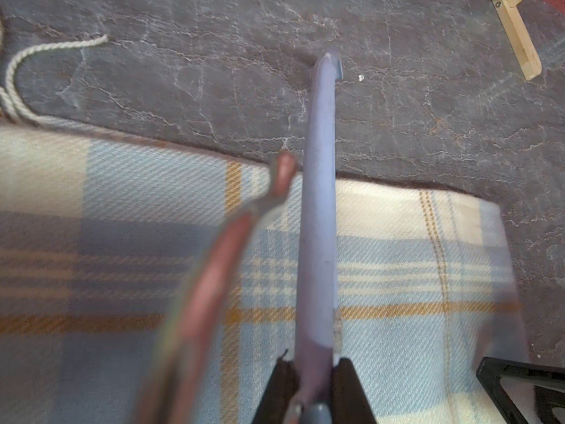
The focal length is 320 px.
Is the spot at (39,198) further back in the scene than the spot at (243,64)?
no
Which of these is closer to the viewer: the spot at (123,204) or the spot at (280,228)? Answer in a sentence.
Comparing the spot at (123,204) with the spot at (280,228), the nearer to the camera is the spot at (123,204).
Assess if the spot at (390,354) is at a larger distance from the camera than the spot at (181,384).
yes
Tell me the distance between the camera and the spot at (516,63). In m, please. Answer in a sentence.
Looking through the camera, the spot at (516,63) is about 0.389 m away.
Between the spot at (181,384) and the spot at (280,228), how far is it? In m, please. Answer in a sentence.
The vector from the spot at (280,228) to the spot at (181,384) has a length of 0.092 m.
